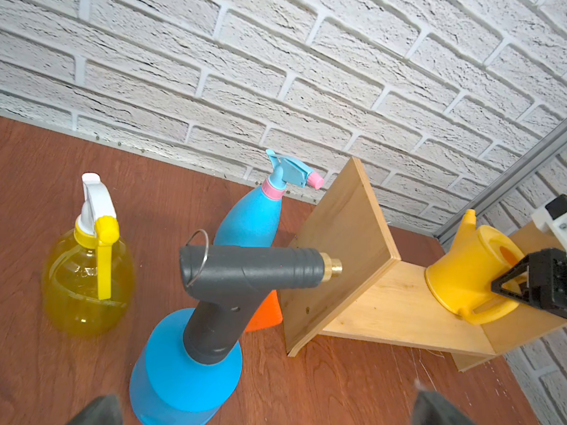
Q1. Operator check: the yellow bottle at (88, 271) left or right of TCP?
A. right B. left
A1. B

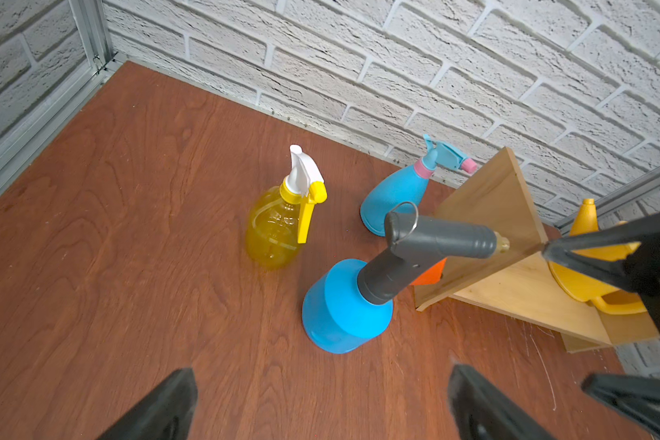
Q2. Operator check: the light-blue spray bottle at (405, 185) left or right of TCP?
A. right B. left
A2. A

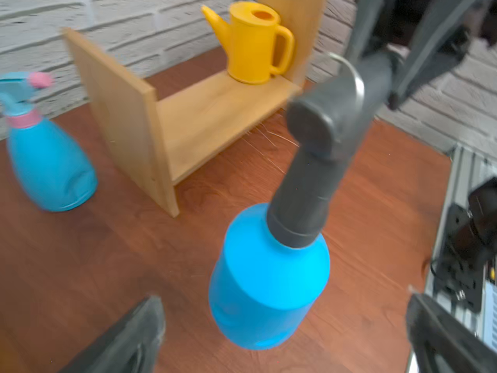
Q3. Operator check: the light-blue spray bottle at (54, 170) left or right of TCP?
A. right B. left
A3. B

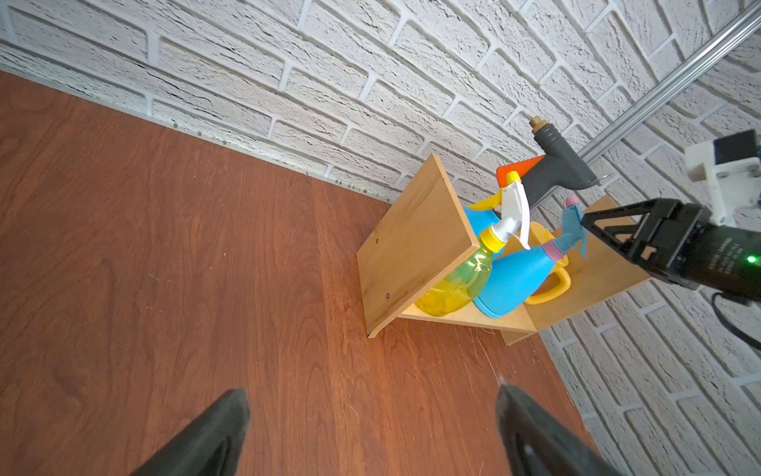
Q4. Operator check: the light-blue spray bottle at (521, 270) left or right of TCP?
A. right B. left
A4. A

